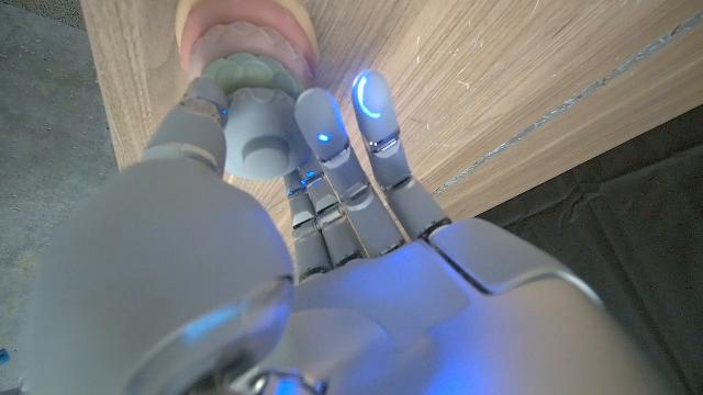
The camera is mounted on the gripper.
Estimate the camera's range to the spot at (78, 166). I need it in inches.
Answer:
about 30.1 in
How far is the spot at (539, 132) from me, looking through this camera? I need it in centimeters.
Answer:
about 36.1 cm
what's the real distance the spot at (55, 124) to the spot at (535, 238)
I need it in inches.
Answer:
about 54.1 in
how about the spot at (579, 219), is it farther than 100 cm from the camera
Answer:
no
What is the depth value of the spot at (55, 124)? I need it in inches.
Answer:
about 30.0 in
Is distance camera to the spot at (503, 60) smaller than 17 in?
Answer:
yes
